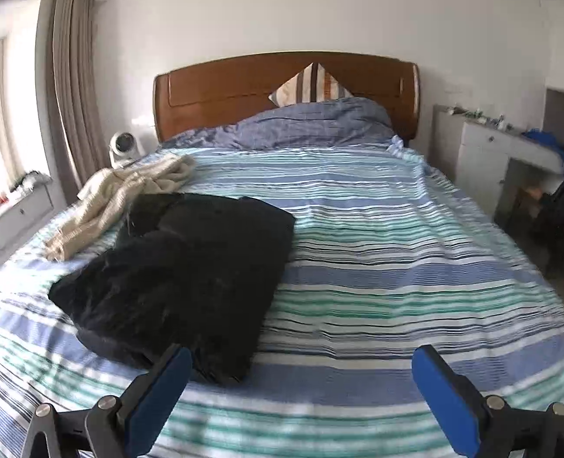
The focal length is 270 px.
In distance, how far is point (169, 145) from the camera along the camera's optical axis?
1.566 m

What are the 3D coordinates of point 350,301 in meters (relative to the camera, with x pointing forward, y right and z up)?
(0.374, 0.100, -0.106)

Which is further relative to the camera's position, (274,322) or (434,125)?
(434,125)

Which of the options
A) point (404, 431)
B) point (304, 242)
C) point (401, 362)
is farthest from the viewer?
point (304, 242)

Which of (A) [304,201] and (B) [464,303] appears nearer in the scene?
(B) [464,303]

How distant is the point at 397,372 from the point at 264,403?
16.0cm

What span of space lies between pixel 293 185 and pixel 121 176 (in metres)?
0.608

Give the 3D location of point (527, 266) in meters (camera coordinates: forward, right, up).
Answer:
(0.447, 0.602, -0.066)

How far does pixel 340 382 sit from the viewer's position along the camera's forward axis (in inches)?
10.18

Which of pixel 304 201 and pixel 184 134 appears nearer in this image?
pixel 304 201

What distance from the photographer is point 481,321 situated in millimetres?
303

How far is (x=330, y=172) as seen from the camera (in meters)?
0.918

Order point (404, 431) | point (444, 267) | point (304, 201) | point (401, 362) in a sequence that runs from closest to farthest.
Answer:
1. point (404, 431)
2. point (401, 362)
3. point (444, 267)
4. point (304, 201)

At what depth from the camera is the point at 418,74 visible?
137.7 centimetres

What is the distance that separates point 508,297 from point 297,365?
39.0 centimetres

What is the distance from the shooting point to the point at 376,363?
0.904 ft

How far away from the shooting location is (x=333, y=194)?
2.455 feet

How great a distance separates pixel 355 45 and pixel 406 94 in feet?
1.525

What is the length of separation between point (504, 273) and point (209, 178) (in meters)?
0.928

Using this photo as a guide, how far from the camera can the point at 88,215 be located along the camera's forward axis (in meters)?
0.629

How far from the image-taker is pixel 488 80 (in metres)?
1.367

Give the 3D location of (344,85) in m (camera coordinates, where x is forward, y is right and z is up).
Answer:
(1.467, 0.366, 0.914)

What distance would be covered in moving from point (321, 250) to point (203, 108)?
1495mm
